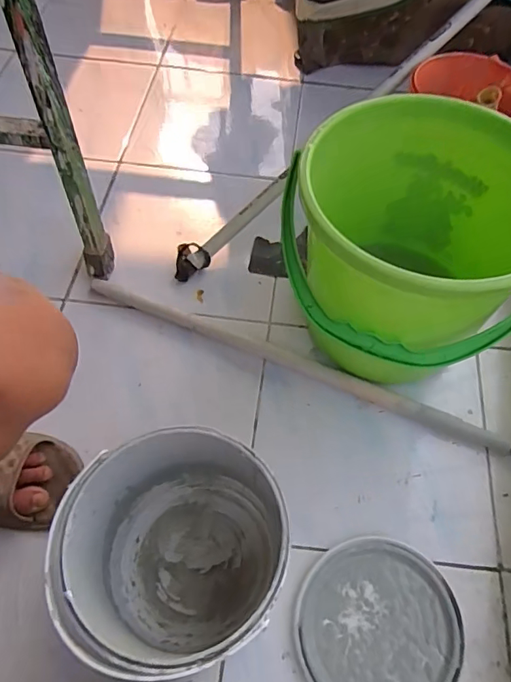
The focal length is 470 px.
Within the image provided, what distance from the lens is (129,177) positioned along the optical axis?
85.1 centimetres

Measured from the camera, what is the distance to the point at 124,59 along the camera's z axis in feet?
3.43

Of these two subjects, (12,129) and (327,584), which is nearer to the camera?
(327,584)

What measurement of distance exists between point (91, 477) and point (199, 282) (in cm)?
38.5

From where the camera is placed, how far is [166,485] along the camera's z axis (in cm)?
54.5

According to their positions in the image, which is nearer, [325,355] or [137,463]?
[137,463]

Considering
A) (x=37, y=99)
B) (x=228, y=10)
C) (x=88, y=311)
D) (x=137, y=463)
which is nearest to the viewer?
(x=137, y=463)

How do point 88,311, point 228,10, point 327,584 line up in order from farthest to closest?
point 228,10 > point 88,311 > point 327,584

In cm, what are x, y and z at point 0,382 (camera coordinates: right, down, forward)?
(-13.6, 2.3, 26.2)

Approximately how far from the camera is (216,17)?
1218 mm

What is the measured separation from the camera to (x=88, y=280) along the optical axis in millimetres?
718

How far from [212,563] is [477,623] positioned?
29.5 cm

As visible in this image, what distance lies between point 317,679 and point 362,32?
43.42 inches

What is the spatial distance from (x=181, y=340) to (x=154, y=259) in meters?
0.17

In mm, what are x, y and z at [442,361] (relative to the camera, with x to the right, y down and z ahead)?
(203, 23, 492)

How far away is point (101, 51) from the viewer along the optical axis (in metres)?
1.05

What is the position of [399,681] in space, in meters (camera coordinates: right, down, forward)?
(0.147, 0.344, 0.450)

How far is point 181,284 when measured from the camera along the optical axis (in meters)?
0.71

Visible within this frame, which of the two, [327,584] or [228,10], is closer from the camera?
[327,584]

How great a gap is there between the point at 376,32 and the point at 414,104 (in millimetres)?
563

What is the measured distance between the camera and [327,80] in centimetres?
102.5

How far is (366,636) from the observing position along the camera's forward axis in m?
0.47

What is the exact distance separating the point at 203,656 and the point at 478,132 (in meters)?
0.61
